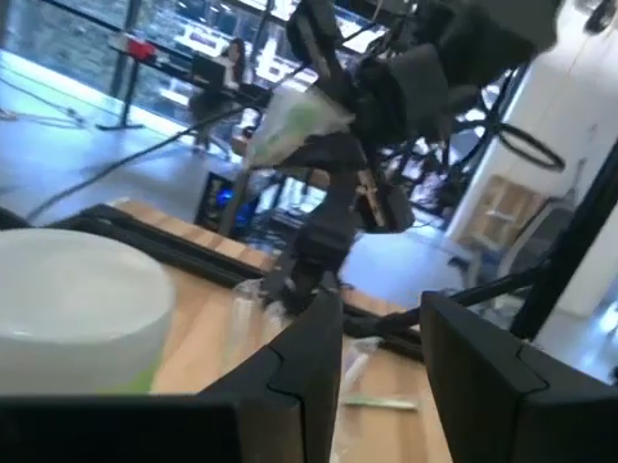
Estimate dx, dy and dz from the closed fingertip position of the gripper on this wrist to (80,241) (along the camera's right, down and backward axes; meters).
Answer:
(-0.153, -0.014, -0.146)

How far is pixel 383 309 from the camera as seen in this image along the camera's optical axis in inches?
31.30

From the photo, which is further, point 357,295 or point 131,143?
point 131,143

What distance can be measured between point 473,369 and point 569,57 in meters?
4.566

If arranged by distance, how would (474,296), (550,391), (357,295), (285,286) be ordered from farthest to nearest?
1. (357,295)
2. (285,286)
3. (474,296)
4. (550,391)

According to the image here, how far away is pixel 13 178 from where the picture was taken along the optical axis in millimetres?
2673

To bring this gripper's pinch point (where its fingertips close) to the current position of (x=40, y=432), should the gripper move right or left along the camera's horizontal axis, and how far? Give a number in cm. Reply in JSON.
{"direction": "left", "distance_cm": 4.3}

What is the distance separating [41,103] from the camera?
4.092 metres

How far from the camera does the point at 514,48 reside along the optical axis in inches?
10.51

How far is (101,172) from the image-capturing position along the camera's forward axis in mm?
3167

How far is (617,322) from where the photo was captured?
3.736 metres

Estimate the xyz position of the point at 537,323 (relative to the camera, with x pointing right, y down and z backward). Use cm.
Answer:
(36.1, 14.6, -62.4)

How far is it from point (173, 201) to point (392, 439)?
111.54 inches

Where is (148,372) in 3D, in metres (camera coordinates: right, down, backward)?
(-0.081, 0.072, -0.220)

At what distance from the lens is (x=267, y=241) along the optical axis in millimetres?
2572

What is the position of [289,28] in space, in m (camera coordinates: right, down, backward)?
(-0.015, -0.159, -0.331)

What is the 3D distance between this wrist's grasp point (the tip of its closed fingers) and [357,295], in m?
0.728

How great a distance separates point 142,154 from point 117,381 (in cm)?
387.1

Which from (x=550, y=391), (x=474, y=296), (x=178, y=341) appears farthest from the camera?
(x=474, y=296)

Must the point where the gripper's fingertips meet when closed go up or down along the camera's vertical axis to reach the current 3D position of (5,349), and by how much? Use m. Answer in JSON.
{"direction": "down", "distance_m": 0.027}

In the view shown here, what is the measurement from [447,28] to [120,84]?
4840 mm

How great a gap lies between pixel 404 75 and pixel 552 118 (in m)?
4.286

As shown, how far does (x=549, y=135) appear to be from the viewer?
381.5 cm

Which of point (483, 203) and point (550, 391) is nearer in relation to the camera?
point (550, 391)

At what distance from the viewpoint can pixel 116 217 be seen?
0.734m

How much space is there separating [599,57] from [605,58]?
5.6 cm

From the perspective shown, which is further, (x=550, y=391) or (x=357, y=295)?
(x=357, y=295)
